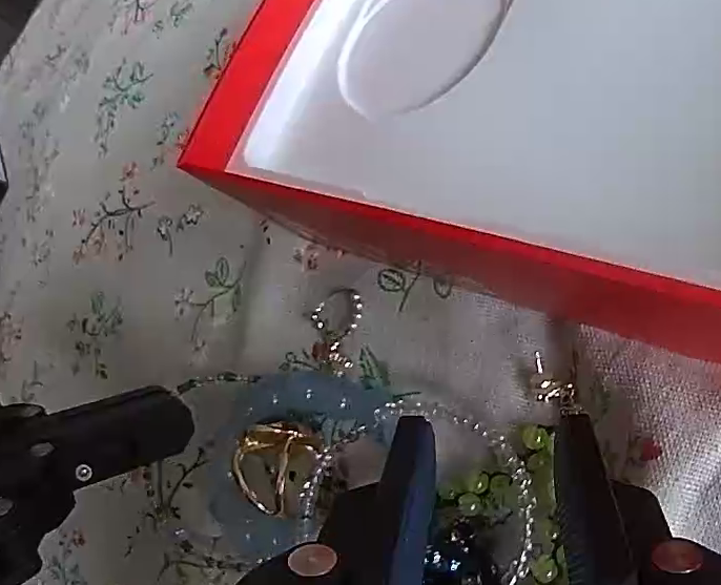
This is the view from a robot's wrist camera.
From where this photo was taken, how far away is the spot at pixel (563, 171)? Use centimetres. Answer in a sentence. The spot at pixel (563, 171) sits 12.1cm from the camera.
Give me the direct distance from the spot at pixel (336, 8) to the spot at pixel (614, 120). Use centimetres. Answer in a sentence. The 3D distance between the spot at pixel (336, 8) and the spot at pixel (614, 120) comes to 9.8cm.
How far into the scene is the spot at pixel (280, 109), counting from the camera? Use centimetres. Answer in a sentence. The camera sees the spot at pixel (280, 109) at a depth of 17.9cm.
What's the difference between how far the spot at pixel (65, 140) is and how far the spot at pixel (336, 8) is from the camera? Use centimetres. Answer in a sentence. From the camera, the spot at pixel (65, 140) is more distant than the spot at pixel (336, 8) by 15.7cm.
